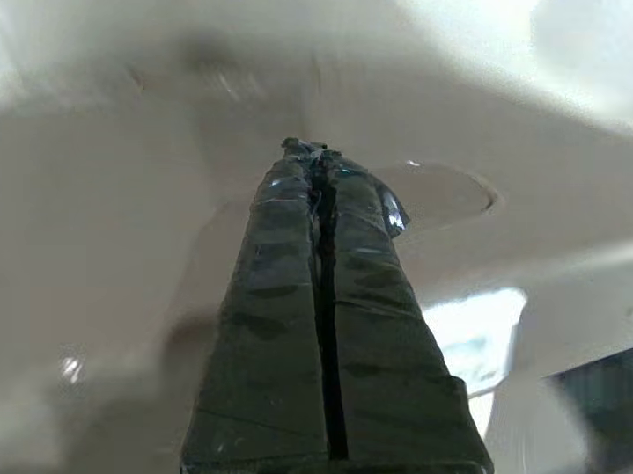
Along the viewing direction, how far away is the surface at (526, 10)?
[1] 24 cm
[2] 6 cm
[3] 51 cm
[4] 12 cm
[3]
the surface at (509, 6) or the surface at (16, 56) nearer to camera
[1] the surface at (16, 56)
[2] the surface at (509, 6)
[1]
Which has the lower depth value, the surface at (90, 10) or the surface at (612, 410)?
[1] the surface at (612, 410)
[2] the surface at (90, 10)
[2]
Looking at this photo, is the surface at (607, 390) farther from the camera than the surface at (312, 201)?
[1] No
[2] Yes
[2]
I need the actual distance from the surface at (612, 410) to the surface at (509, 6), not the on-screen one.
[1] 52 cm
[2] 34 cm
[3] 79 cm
[2]
